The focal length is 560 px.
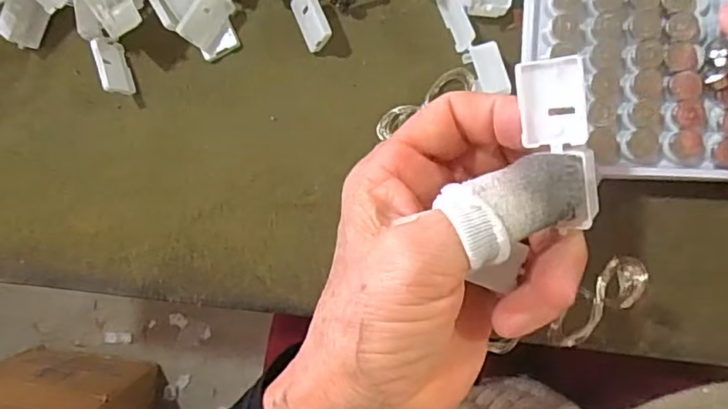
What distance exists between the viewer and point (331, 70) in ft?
0.901

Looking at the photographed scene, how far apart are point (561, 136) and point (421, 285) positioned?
67 millimetres

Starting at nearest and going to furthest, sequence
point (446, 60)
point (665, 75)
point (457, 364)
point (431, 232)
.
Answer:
point (431, 232)
point (457, 364)
point (665, 75)
point (446, 60)

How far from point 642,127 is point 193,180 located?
210 mm

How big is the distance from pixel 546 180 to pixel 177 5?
19.3 centimetres

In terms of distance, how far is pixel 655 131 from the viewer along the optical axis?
0.237 meters

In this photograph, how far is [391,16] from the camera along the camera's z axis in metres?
0.271

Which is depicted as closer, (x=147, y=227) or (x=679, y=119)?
(x=679, y=119)

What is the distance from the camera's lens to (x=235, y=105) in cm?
28.3

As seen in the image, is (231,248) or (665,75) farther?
(231,248)

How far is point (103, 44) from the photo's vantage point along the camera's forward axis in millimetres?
276

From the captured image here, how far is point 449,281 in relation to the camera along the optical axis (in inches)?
6.66

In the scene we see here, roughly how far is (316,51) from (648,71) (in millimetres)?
144

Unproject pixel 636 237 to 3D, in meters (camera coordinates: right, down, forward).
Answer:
(0.120, 0.015, 0.259)

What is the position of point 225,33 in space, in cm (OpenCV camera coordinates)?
(-7.1, -8.6, 27.7)

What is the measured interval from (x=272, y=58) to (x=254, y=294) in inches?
4.70

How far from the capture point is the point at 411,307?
0.550 ft

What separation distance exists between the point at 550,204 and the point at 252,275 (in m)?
0.161

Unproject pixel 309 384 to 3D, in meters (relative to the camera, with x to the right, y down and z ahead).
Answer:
(-0.020, 0.063, 0.193)

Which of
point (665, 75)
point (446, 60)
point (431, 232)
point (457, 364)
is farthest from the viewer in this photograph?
point (446, 60)

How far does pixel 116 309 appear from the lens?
1.058m

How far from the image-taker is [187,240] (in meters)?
0.287
